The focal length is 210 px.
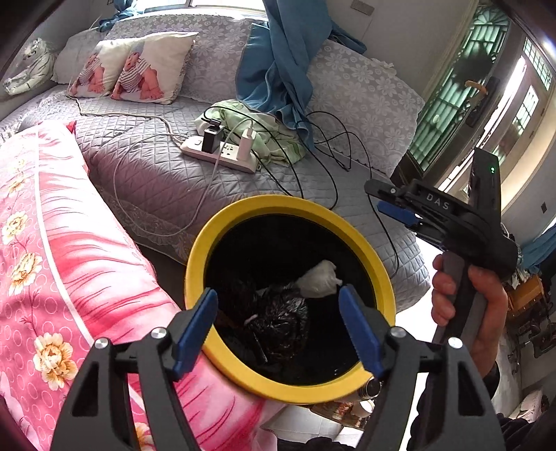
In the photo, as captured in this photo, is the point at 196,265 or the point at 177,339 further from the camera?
the point at 196,265

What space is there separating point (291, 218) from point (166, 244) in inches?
15.32

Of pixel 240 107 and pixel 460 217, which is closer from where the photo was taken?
pixel 460 217

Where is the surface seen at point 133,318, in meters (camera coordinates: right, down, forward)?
(-0.116, 0.067, 0.134)

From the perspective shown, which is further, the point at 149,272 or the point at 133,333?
the point at 149,272

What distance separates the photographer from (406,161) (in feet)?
3.395

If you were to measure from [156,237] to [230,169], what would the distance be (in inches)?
10.67

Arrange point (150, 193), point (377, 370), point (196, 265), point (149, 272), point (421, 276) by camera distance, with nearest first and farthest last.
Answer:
point (377, 370) < point (196, 265) < point (149, 272) < point (150, 193) < point (421, 276)

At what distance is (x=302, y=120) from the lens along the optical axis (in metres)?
0.625

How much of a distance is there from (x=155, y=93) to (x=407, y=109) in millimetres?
1085

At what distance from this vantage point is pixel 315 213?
0.319 m

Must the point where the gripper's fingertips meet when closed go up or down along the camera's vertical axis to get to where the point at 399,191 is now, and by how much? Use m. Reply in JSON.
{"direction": "up", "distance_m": 0.078}

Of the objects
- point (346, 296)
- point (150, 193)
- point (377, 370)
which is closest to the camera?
point (377, 370)

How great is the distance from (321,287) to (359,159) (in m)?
0.717

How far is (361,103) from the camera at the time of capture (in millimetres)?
717

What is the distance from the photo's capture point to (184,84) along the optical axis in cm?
73.5

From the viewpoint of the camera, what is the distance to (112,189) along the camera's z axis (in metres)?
0.423

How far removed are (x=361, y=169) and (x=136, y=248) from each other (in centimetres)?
81.6

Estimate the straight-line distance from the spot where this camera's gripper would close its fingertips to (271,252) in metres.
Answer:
0.202

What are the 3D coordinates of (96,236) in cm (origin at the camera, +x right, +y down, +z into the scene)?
(-20.3, 0.0, 17.5)

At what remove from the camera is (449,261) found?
153 mm

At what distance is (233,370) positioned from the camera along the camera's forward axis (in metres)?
0.150

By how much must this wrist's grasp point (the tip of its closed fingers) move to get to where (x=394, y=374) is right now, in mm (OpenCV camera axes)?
(40, 12, -77)

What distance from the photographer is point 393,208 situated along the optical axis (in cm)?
24.0

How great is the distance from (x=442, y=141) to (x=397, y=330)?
1127 mm

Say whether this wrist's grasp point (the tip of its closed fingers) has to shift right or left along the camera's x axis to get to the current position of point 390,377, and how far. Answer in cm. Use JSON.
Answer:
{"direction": "right", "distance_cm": 3.9}

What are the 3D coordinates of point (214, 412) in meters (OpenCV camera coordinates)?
(-0.048, 0.133, 0.114)
